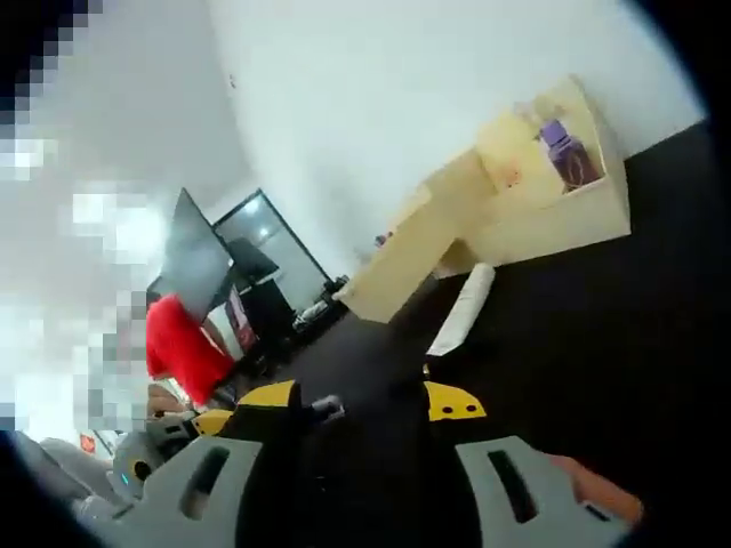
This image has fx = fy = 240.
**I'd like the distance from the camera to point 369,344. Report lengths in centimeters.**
Approx. 39.4 cm

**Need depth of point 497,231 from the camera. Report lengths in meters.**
Approx. 0.240 m

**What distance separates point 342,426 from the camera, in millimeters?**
Approx. 211 mm

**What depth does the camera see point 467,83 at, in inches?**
Approx. 11.4 in

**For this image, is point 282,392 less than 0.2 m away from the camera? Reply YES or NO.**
YES

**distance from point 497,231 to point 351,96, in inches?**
Approx. 21.4 in

